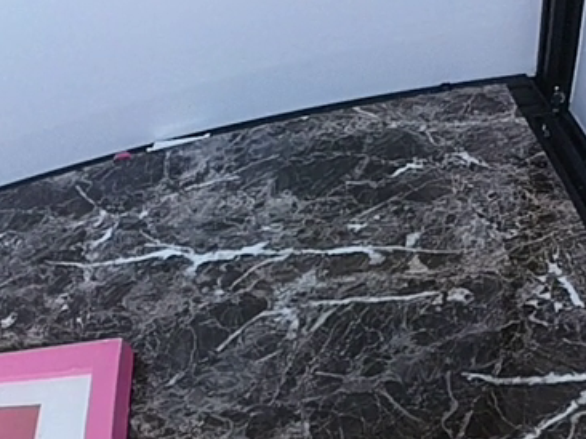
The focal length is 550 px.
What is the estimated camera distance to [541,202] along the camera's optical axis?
370 millimetres

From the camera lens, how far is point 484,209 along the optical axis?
14.87 inches

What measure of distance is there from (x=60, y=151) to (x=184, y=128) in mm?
136

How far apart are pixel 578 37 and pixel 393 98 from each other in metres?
0.188

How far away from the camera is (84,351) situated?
0.345 m

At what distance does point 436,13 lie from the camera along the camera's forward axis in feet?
1.506

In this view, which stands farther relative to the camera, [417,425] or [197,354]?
[197,354]

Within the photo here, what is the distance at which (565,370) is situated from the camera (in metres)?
0.283

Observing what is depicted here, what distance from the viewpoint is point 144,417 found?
0.323m

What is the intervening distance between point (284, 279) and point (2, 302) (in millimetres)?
247

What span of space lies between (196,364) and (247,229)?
11.3 centimetres

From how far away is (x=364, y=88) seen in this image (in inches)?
20.08

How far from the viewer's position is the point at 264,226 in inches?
16.14

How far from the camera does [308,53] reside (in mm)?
482

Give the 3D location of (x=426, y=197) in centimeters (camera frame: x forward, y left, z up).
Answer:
(39.6, -9.8, 1.6)

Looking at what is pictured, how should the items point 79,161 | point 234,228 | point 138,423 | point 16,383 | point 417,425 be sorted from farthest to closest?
1. point 79,161
2. point 234,228
3. point 16,383
4. point 138,423
5. point 417,425

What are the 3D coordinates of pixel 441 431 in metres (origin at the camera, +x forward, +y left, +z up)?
(0.278, -0.080, -0.117)

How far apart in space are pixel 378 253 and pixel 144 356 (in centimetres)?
17.4

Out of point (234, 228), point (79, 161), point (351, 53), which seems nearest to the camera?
point (234, 228)

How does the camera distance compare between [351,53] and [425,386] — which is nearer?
[425,386]

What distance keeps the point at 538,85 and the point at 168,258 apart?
390 mm

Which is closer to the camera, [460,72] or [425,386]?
[425,386]

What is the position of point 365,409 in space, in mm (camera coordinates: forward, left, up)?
(298, -40, -108)
